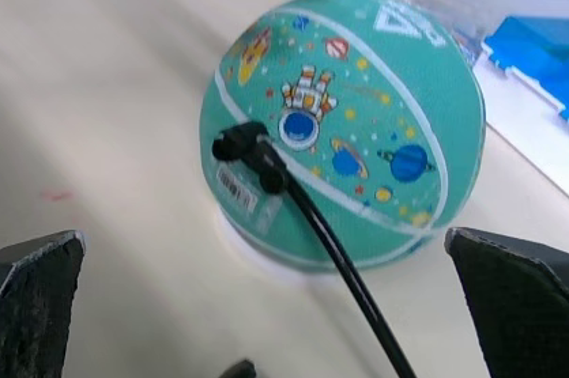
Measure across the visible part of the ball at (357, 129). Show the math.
True span ≈ 16.0 cm
Edge pixels: (200, 129), (483, 129)
Span in the image = 483 - 200 = 283 px
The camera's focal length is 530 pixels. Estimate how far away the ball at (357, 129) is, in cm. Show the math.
Depth = focal length · true span / span in the image = 530 · 16.0 / 283 = 30.0 cm
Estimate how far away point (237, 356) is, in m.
0.32
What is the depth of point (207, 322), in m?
0.33
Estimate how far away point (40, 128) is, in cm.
43.3
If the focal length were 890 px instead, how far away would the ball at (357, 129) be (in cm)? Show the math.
Depth = focal length · true span / span in the image = 890 · 16.0 / 283 = 50.3 cm
